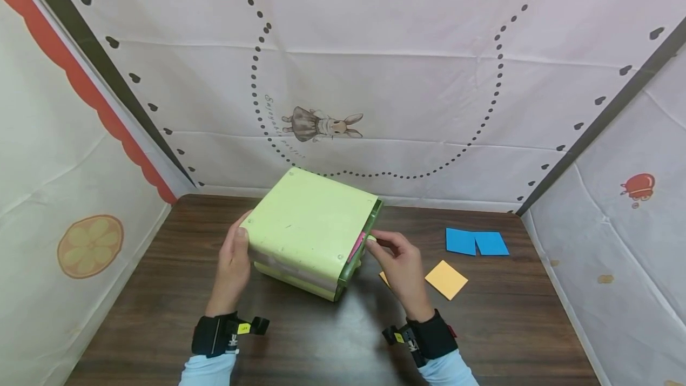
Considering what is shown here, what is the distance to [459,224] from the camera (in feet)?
2.385

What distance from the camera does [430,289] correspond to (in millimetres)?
604

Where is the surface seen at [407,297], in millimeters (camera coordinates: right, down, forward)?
(100, 179, 400)

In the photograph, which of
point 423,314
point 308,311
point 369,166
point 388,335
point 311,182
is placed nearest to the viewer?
point 423,314

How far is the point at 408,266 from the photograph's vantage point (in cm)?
41.8

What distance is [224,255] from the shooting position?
436mm

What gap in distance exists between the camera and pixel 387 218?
0.761 meters

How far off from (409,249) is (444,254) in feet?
0.930

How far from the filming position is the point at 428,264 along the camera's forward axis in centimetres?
64.1

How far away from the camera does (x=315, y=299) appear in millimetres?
592

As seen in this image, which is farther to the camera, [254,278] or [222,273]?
[254,278]

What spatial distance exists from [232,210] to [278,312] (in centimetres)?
34.5

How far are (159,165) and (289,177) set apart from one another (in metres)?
0.367

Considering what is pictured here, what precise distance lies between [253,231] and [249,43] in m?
0.343

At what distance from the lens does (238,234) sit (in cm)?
43.7

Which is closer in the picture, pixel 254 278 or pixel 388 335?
pixel 388 335

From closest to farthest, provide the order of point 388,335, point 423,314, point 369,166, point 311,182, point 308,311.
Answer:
point 423,314
point 388,335
point 311,182
point 308,311
point 369,166

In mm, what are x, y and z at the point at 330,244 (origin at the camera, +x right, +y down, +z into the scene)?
(-20, 94, 432)

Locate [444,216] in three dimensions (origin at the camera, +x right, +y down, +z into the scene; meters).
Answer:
(0.297, 0.076, 0.757)

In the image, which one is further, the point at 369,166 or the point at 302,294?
the point at 369,166

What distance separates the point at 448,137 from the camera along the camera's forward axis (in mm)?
591

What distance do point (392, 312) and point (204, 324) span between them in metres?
0.366

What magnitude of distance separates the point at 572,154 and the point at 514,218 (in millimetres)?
243
